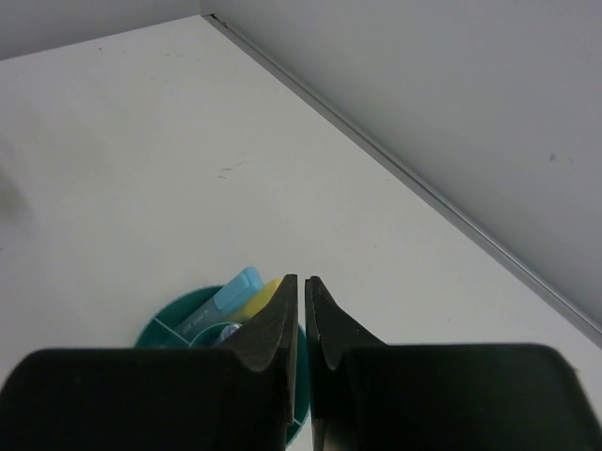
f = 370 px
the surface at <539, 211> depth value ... 21.5 in
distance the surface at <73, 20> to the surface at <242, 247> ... 22.6 in
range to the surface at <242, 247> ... 18.2 in
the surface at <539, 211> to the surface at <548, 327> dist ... 6.6 in
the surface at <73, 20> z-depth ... 26.4 in
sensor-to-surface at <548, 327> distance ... 20.0 in
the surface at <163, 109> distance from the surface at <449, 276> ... 19.3 in
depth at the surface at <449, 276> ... 20.3 in
